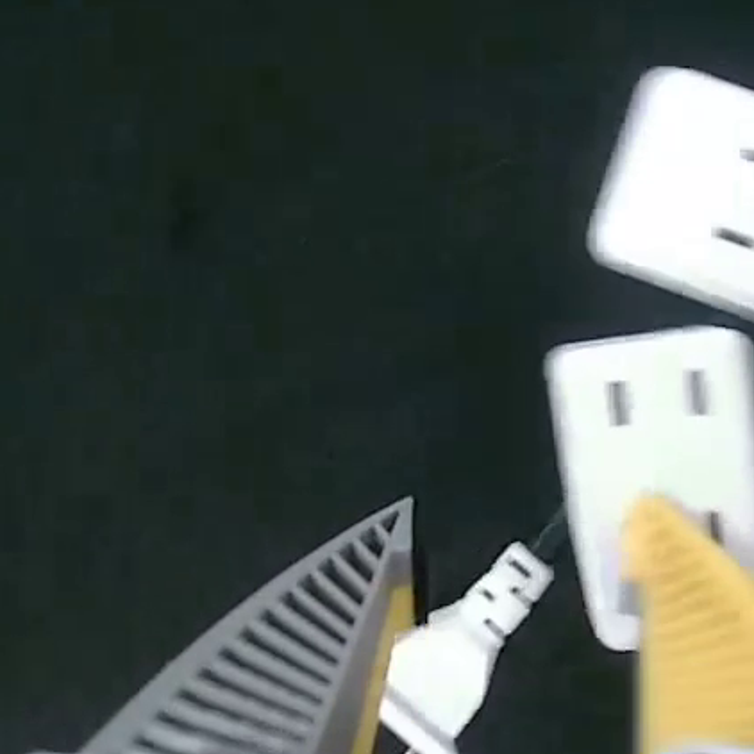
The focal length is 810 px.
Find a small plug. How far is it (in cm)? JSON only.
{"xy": [433, 683], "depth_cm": 14.4}
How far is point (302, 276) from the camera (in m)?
0.15
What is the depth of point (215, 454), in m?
0.16
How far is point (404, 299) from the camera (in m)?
0.15
